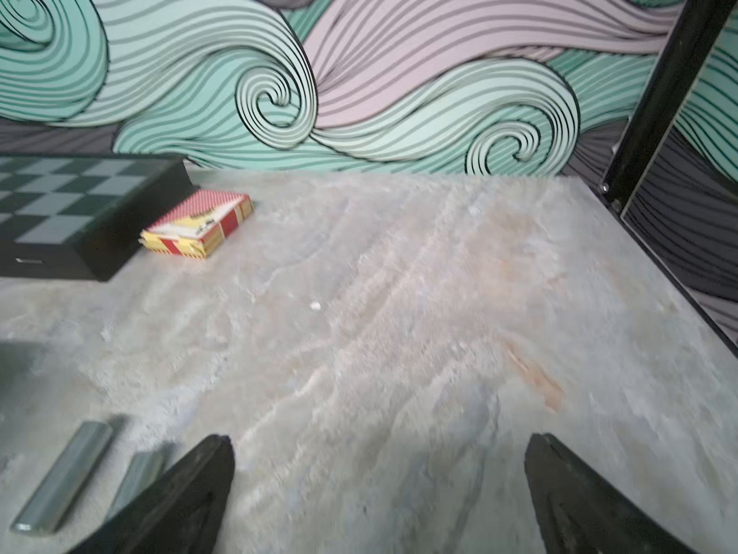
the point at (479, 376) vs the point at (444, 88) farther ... The point at (444, 88)
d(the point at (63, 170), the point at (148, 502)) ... 43.9 cm
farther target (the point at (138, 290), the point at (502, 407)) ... The point at (138, 290)
